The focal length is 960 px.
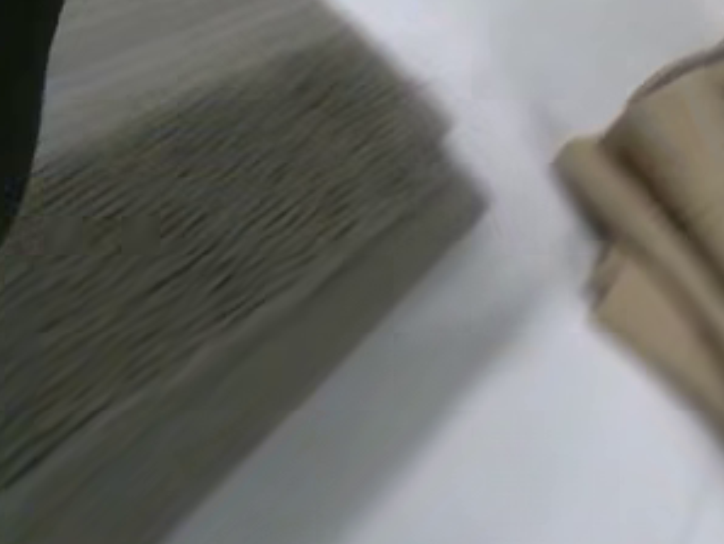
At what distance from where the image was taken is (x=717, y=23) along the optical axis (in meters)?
0.47

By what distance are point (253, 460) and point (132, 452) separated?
0.081 ft

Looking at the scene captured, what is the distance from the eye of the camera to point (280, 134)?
0.804 feet

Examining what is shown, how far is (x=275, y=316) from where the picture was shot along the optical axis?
8.51 inches

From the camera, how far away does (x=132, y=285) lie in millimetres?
200

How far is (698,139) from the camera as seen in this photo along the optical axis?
27.2cm

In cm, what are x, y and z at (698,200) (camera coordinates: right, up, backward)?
(9.9, 2.1, -27.2)

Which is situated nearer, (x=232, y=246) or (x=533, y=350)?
(x=232, y=246)

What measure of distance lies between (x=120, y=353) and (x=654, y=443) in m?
0.15

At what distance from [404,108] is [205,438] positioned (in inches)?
4.99

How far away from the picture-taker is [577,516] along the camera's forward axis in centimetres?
23.8

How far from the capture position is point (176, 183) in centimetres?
21.9

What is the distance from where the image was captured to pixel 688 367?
10.82 inches

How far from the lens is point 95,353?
0.19 m

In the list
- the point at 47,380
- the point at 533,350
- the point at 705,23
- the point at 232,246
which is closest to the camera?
the point at 47,380

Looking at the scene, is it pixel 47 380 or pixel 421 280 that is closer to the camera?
pixel 47 380

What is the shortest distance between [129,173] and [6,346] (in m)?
0.05

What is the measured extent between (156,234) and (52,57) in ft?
0.16

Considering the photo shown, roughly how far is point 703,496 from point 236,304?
5.78 inches

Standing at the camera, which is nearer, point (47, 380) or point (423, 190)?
point (47, 380)

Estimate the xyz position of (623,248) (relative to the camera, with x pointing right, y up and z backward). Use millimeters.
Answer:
(80, 7, -286)

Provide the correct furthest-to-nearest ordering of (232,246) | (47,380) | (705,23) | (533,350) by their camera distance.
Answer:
1. (705,23)
2. (533,350)
3. (232,246)
4. (47,380)

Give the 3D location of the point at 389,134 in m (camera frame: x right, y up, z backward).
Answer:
(0.008, 0.039, -0.270)
